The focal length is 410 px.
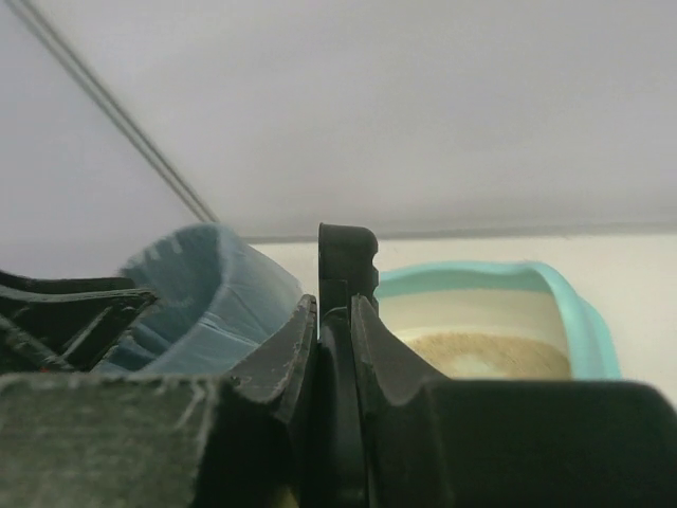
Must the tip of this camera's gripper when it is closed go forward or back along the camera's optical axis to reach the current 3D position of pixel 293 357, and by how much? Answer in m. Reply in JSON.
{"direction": "back", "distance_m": 0.059}

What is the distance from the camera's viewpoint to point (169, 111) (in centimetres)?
76.5

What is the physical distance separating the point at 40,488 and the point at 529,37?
0.559 metres

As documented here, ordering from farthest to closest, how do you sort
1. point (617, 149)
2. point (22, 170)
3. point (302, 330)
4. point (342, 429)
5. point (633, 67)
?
1. point (22, 170)
2. point (617, 149)
3. point (633, 67)
4. point (302, 330)
5. point (342, 429)

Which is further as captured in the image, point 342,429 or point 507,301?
point 507,301

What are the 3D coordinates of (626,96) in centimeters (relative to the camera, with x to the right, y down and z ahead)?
(33.3, -18.6, 47.2)

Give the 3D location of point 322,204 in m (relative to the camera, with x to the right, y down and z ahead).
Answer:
(-0.036, -0.104, 0.819)

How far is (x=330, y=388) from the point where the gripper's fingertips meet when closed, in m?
0.051

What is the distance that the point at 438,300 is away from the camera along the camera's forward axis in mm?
548

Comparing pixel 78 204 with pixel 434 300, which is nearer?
pixel 434 300

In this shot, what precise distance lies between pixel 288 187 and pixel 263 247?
0.623ft

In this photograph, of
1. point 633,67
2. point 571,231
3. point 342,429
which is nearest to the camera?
point 342,429

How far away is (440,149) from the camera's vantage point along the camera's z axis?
24.40 inches

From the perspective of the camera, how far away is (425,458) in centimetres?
3.6

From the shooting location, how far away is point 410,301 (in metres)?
0.559

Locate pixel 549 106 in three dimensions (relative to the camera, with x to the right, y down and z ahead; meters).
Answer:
(0.263, -0.189, 0.513)

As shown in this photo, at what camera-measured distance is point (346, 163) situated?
2.326 feet

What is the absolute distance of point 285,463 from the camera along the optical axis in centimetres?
6.3

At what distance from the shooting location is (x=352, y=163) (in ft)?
2.310

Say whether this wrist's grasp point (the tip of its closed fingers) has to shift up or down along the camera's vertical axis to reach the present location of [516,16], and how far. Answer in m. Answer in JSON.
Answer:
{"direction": "up", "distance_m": 0.283}

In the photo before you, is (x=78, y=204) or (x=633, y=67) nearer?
(x=633, y=67)

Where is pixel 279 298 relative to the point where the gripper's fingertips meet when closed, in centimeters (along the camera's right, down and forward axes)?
(-7.1, 3.3, 34.8)

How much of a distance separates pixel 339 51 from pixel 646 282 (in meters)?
0.503

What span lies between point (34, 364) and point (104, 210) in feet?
2.044

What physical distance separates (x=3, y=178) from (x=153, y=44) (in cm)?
32.8

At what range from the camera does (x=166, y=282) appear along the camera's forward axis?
22.78 inches

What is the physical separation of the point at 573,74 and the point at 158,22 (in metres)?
0.587
